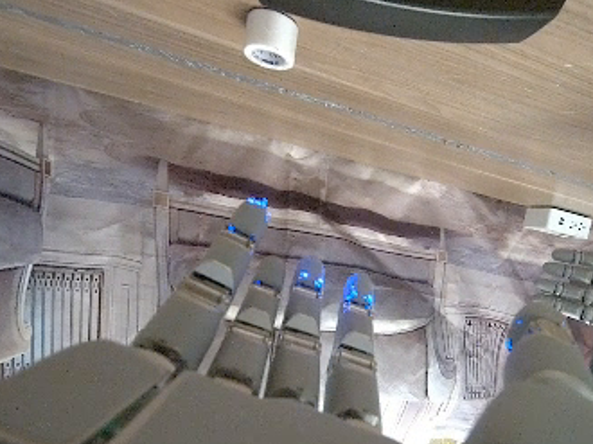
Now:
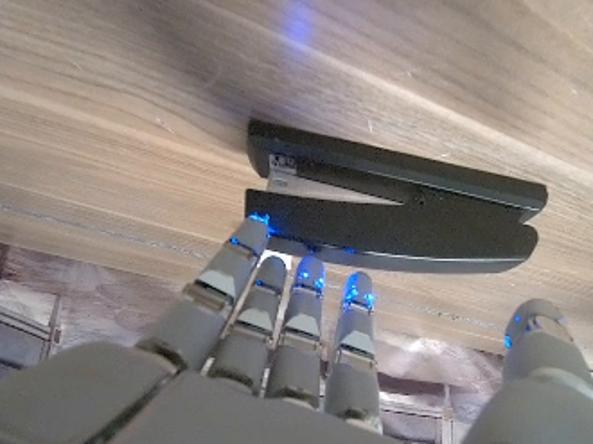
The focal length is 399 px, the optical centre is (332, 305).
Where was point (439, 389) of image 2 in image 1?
[435, 232]
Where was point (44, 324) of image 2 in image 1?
[31, 154]
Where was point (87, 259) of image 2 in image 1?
[64, 79]
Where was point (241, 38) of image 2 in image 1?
out of view
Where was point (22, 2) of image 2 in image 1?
out of view
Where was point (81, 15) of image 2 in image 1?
out of view
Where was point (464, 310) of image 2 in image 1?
[471, 133]
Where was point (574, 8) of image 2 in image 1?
out of view
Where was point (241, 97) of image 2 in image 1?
out of view
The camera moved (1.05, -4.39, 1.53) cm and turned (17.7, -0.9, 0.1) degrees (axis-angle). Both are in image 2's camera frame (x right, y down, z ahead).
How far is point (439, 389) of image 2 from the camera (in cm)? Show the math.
In image 1: (435, 232)
Lens distortion: small, but non-square pixels can throw off triangulation
Depth ≈ 88.4 cm
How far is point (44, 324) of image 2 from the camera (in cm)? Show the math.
In image 1: (31, 154)
Lens distortion: small, but non-square pixels can throw off triangulation
Depth ≈ 64.1 cm
